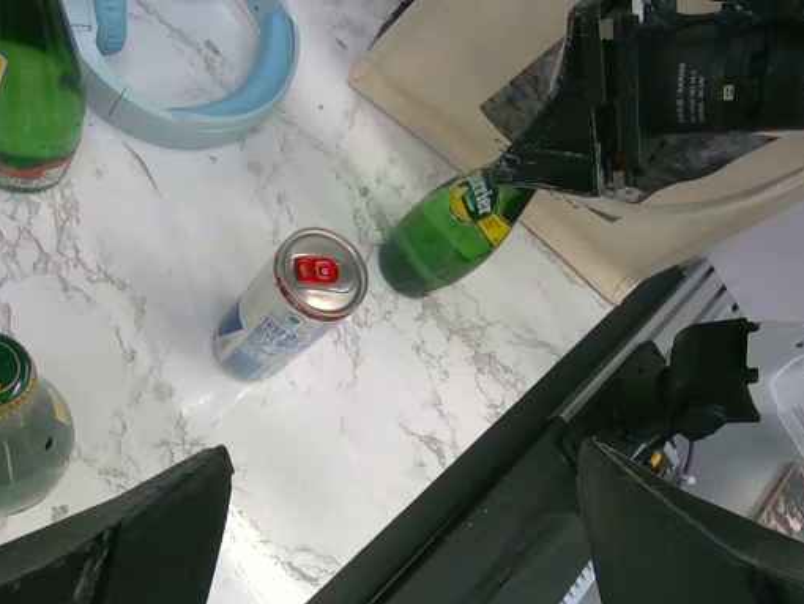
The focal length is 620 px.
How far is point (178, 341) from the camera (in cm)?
41.2
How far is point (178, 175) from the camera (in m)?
0.443
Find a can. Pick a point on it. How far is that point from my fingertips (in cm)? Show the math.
Where the fingertips would meet: at (400, 457), depth: about 14.9 cm
Can: at (312, 283), depth: about 32.3 cm
Forward = object depth - fingertip depth = 32.3 - 14.9 = 17.4 cm
Right of the fingertips: about -4.8 cm
Down from the fingertips: about -6.9 cm
Total distance = sqrt(forward^2 + right^2 + down^2) = sqrt(17.4^2 + (-4.8)^2 + (-6.9)^2) = 19.3 cm
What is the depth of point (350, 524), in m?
0.443
